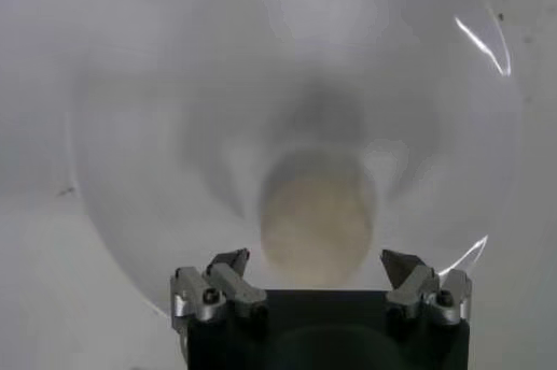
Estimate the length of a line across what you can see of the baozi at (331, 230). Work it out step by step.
True size ≈ 8.2 cm
Edge pixels: (262, 230), (371, 230)
Apparent size = 371 - 262 = 109 px
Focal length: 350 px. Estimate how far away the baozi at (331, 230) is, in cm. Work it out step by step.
Depth = focal length × true size / apparent size = 350 × 8.2 / 109 = 26.3 cm
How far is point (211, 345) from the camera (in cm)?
13.0
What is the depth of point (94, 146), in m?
0.225
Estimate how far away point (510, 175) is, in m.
0.275
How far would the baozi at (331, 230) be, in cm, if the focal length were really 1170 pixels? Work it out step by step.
Depth = focal length × true size / apparent size = 1170 × 8.2 / 109 = 88.0 cm
